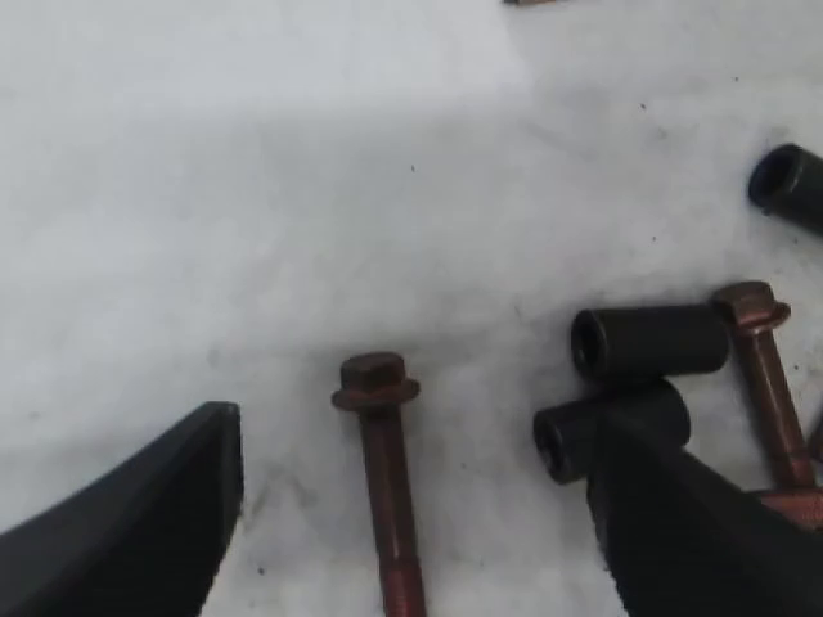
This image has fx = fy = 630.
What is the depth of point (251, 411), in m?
0.151
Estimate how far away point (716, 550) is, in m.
0.077
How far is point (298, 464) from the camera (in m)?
0.155
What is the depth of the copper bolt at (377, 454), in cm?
14.5
